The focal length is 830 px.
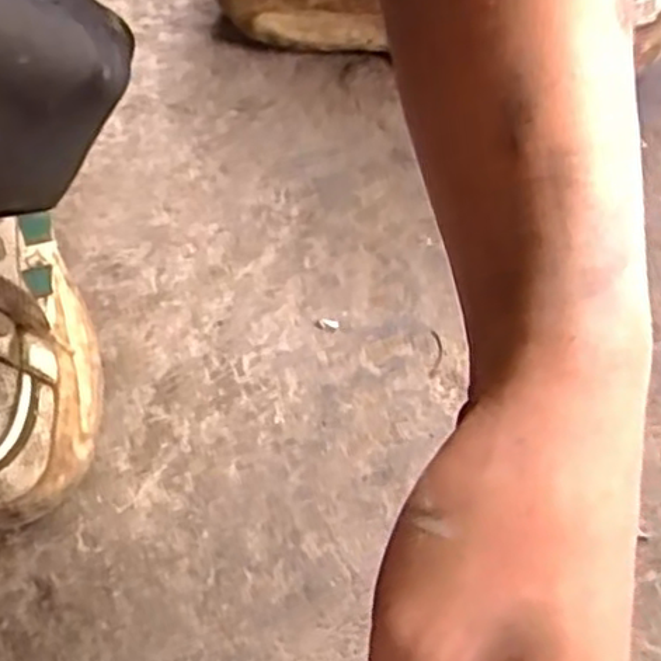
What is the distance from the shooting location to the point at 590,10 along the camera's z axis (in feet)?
0.67

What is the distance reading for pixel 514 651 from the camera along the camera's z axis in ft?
0.56

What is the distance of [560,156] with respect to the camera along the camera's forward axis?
192 mm

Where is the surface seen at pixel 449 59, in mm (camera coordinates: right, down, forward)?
(32, -70, 224)

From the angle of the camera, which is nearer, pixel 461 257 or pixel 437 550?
pixel 437 550

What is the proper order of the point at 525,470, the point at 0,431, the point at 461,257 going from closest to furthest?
the point at 525,470 → the point at 461,257 → the point at 0,431

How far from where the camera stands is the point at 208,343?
446mm

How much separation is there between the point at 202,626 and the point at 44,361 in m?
0.14

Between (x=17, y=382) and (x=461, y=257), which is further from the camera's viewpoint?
(x=17, y=382)

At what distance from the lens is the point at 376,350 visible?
1.437ft

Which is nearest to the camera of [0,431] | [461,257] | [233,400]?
[461,257]

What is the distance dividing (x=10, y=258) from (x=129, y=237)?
96 mm

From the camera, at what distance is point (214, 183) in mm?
489

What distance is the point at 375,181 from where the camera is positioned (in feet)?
1.58

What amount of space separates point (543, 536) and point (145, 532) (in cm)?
27.8

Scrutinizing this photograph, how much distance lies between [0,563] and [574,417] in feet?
1.07

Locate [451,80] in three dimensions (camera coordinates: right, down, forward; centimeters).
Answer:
(3.2, -6.5, 22.3)

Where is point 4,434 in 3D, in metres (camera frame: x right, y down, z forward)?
(-0.144, 0.047, 0.373)

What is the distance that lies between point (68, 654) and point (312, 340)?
7.66 inches

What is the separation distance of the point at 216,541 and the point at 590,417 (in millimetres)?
267

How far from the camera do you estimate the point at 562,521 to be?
17.0 cm

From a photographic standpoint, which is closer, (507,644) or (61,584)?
(507,644)

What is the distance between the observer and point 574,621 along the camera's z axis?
0.17 meters
